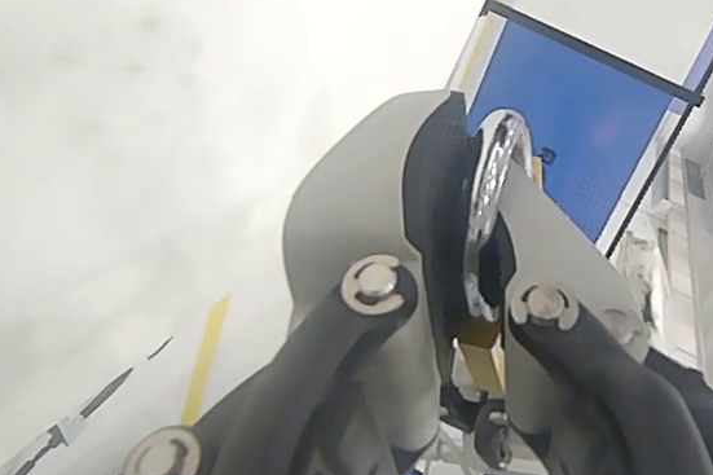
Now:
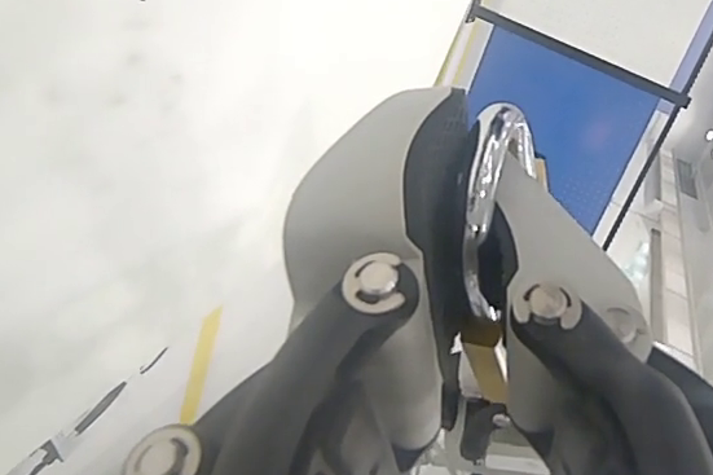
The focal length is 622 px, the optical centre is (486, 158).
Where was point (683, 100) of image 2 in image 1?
[697, 98]
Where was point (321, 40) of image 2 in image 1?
[341, 21]
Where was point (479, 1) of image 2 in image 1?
out of view
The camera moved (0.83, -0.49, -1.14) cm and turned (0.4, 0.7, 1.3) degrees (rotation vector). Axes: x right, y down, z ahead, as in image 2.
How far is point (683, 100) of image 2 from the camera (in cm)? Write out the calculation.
In image 1: (697, 98)
Lens distortion: small
With the camera's turn undone = (697, 98) rotated by (-0.4, -0.7, -1.3) degrees = (687, 98)
Disparity in x = 687 - 683 = 4 px, too small to triangulate
Depth by eye ≈ 307.7 cm
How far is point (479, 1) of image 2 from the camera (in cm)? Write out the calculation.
In image 1: out of view, so can't triangulate
Depth by eye ≈ 326.5 cm
